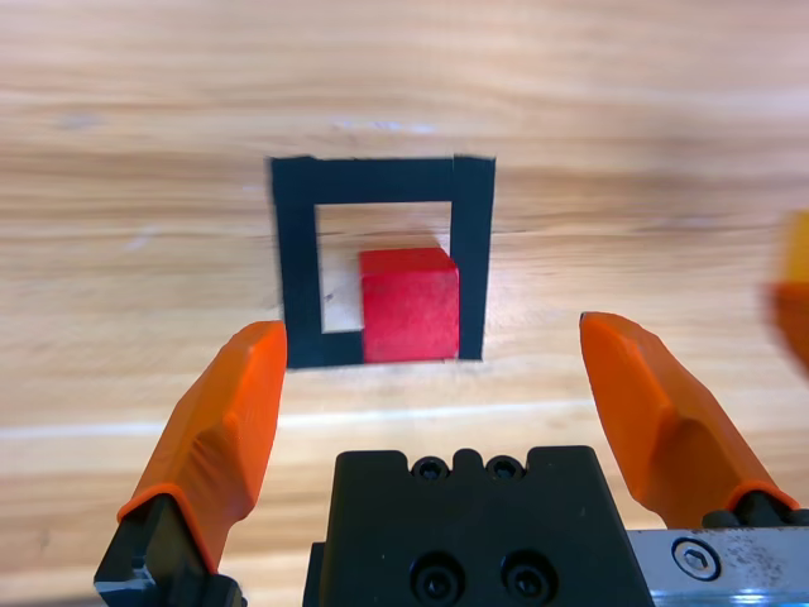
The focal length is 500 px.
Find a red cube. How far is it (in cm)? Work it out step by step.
Position in the image: (411, 306)
Endpoints: (363, 306), (458, 303)
Size in pixels = sqrt((458 - 363)^2 + (306 - 303)^2) = 95 px
Physical size ≈ 3.8 cm
Depth = focal length * physical size / size in pixels = 500 * 3.8 / 95 = 20.0 cm
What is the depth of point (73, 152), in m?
0.209
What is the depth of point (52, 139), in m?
0.207
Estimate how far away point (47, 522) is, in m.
0.267
